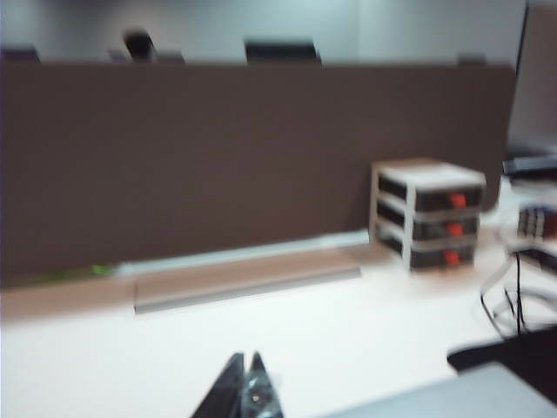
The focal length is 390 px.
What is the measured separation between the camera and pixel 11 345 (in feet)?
1.647

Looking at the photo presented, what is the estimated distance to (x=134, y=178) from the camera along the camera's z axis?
0.647 m

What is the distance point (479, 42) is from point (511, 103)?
9.564 feet

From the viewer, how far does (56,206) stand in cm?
62.4

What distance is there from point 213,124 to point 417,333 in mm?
443

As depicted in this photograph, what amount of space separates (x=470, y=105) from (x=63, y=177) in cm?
75.6

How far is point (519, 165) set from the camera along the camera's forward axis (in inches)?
55.32

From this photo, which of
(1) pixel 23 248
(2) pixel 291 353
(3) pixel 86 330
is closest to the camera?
(2) pixel 291 353

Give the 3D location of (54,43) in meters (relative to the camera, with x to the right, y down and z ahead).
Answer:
(-2.042, -1.472, 3.495)

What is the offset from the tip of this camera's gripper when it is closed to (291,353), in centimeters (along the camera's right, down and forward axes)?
(1.6, 13.8, 39.1)

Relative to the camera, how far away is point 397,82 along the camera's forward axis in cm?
73.2

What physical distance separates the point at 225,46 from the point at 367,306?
371.8cm

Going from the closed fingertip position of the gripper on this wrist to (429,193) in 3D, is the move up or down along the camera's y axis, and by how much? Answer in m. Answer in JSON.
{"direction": "up", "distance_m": 0.064}

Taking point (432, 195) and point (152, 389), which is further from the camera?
point (432, 195)

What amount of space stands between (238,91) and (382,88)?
26.7 cm

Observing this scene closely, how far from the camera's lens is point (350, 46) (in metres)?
4.065

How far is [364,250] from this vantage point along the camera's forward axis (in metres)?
0.788

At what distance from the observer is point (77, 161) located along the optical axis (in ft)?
2.009

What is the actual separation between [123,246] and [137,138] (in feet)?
0.612

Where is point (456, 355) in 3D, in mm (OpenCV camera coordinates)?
(202, 172, 470)

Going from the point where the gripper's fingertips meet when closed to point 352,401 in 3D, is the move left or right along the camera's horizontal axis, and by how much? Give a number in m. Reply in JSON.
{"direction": "right", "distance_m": 0.078}

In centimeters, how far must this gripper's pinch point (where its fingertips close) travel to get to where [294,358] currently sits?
40.7

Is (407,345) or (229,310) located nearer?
(407,345)

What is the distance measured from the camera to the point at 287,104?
0.683 meters

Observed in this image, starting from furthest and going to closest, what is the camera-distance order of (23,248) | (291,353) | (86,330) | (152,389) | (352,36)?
(352,36) > (23,248) > (86,330) > (291,353) > (152,389)

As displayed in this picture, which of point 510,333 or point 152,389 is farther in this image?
point 510,333

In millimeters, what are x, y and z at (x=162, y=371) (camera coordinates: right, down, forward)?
(-142, 186, 457)
